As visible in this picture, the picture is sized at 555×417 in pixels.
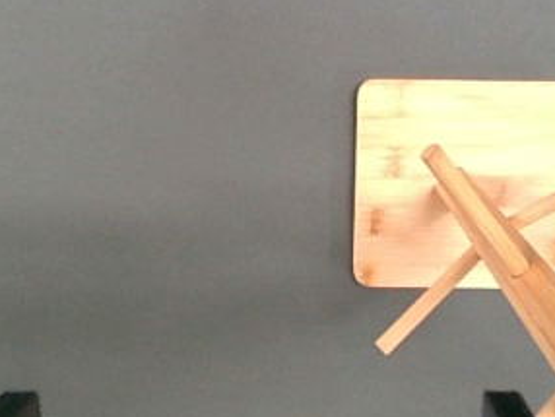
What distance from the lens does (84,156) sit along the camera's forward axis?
0.58 metres

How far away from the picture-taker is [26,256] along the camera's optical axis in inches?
23.93

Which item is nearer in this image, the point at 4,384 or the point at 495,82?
the point at 495,82

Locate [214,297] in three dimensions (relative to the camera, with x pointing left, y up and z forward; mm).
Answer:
(50, -71, 610)

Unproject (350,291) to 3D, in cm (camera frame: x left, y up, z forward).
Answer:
(-5.8, -6.6, 60.5)

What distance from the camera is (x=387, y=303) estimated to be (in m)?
0.61

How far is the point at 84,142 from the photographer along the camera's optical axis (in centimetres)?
58.2

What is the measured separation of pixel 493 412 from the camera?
0.465 feet

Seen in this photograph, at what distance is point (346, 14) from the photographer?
1.803ft

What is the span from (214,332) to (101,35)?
25.1 centimetres

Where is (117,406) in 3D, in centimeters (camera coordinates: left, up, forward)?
(13.2, -16.3, 63.8)

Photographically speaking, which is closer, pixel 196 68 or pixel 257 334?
pixel 196 68

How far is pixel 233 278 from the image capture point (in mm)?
606

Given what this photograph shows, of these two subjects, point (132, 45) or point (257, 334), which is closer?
point (132, 45)

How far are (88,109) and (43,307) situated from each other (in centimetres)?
16.7

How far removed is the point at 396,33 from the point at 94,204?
26.9 centimetres

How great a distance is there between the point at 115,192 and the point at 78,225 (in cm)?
4.1

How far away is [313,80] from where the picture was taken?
1.847 feet

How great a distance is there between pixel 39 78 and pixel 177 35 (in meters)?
0.11

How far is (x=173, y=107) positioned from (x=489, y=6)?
0.818 ft

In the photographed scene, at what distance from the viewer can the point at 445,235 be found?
1.913ft
